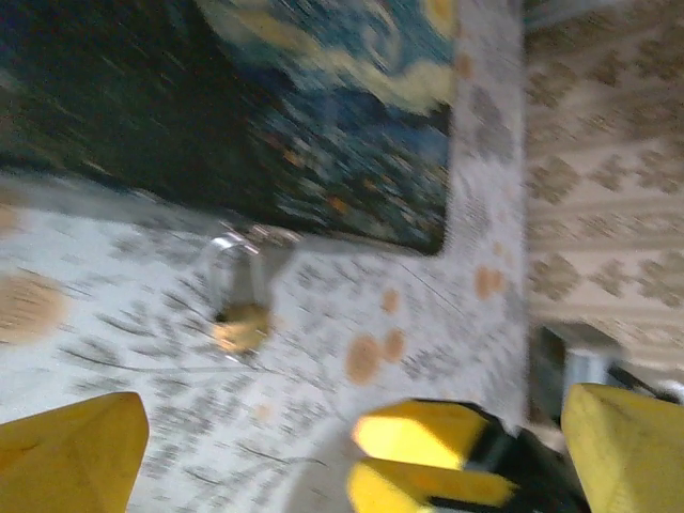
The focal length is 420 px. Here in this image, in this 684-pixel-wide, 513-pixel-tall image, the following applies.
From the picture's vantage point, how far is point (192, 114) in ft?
0.43

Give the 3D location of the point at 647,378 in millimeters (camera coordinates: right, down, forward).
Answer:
(117, 47, 159)

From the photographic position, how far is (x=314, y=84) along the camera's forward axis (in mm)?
172

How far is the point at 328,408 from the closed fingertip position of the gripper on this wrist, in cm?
21.6

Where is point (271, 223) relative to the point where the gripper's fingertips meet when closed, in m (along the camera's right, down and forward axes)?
(-0.029, -0.047, 0.061)

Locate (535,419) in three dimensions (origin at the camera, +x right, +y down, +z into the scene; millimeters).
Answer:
(285, 243, 619)

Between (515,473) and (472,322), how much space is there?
0.906 feet

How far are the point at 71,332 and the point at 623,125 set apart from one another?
64.7cm

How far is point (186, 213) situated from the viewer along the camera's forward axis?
13.5cm

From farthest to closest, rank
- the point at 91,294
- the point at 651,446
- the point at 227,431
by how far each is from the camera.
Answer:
1. the point at 227,431
2. the point at 91,294
3. the point at 651,446

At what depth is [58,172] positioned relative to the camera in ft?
0.35

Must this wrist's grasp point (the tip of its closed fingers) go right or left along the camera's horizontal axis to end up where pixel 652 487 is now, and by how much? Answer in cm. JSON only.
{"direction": "right", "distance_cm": 4.8}

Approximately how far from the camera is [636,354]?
21.08 inches

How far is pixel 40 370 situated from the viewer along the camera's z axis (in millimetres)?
173

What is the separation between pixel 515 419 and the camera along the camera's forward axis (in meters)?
0.55

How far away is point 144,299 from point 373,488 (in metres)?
0.14

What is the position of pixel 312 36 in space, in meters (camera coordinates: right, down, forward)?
(-0.014, -0.091, 0.171)

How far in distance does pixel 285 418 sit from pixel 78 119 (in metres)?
0.21

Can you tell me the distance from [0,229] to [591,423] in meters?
0.21

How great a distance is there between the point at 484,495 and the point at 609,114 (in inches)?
22.74

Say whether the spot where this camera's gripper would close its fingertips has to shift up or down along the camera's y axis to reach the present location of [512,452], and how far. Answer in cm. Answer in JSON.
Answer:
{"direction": "down", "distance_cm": 6.2}

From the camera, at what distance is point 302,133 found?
16.7cm

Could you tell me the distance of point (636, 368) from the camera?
16.2 centimetres

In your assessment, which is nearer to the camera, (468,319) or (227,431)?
(227,431)

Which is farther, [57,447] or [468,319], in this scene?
[468,319]

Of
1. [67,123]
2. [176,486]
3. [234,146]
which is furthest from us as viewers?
[176,486]
